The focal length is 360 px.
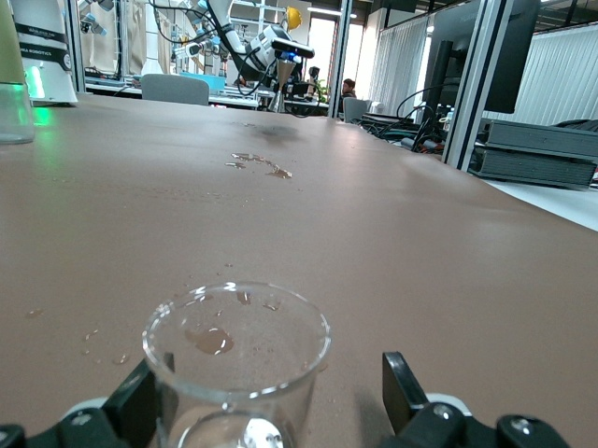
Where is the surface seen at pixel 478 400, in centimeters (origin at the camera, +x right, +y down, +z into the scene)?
(8.4, 8.3, 16.9)

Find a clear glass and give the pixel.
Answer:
[234,360]

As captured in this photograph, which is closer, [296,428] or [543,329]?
[296,428]

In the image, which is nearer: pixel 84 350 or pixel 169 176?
pixel 84 350

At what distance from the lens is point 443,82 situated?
1197mm

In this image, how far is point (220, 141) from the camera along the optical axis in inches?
30.41

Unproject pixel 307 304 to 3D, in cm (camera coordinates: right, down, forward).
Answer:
(0.4, 4.9, 22.6)

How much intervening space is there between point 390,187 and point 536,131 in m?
0.444

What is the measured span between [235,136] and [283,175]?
36.3cm

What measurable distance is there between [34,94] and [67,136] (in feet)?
1.584

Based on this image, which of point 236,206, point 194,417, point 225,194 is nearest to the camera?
point 194,417

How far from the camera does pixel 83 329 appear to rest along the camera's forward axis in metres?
0.184

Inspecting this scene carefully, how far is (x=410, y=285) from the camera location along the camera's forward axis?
26.8 cm

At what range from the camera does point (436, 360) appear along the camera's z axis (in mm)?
193

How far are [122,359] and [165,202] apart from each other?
0.232 meters

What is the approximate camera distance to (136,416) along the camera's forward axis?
119 millimetres

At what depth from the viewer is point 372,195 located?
494mm

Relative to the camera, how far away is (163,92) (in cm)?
245.6
